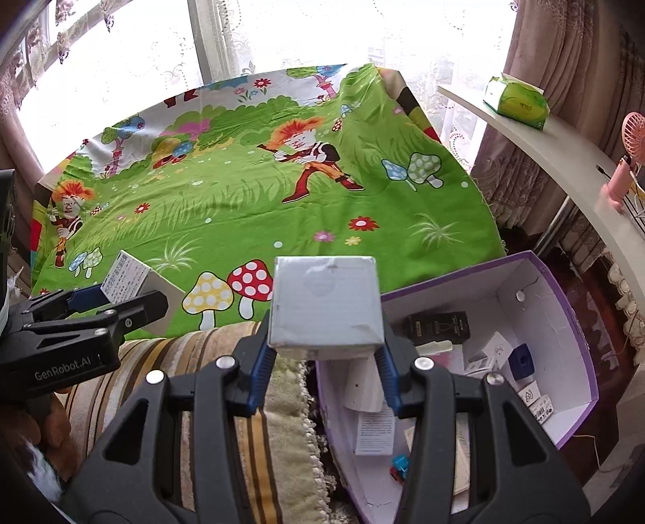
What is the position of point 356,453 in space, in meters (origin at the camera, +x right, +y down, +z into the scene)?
(0.032, 0.215, 0.197)

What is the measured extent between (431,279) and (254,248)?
20.6 centimetres

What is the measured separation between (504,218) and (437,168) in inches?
35.93

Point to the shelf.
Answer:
(544, 148)

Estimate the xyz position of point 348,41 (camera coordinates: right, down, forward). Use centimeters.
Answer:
(6.0, -56.8, 49.2)

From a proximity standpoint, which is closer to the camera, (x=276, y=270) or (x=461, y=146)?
(x=276, y=270)

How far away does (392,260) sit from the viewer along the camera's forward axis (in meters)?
0.265

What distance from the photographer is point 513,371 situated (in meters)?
0.251

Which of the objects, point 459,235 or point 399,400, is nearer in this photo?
point 399,400

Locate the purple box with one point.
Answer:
(564, 306)

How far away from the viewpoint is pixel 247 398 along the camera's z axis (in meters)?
0.065

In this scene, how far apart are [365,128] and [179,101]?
0.517 m

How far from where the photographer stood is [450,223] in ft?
0.972

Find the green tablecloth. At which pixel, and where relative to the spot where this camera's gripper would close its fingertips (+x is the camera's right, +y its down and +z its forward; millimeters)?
(250, 210), offset (-108, -94, 207)

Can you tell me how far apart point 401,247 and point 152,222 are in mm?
386

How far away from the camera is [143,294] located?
12.6 cm

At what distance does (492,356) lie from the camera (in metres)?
0.238

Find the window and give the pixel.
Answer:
(315,36)

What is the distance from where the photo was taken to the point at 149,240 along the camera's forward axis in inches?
12.31

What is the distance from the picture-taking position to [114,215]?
0.372 meters

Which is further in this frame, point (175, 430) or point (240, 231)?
point (240, 231)
